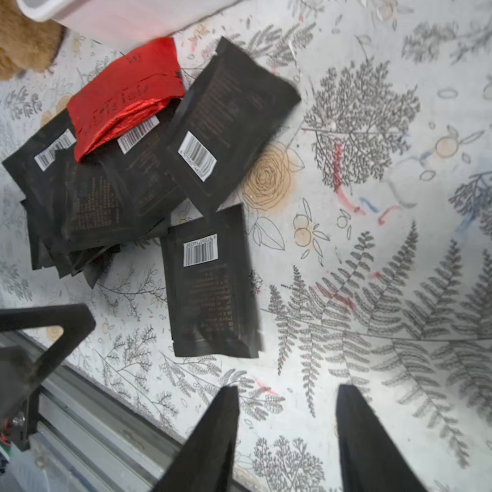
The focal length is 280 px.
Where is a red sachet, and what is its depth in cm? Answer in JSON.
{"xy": [135, 86], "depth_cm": 20.0}
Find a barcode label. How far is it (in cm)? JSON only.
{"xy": [200, 160], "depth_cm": 18.5}
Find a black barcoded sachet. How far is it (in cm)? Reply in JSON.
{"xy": [205, 249], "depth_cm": 19.4}
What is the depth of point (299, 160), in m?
0.164
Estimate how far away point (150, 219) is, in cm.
20.0
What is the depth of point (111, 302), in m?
0.251
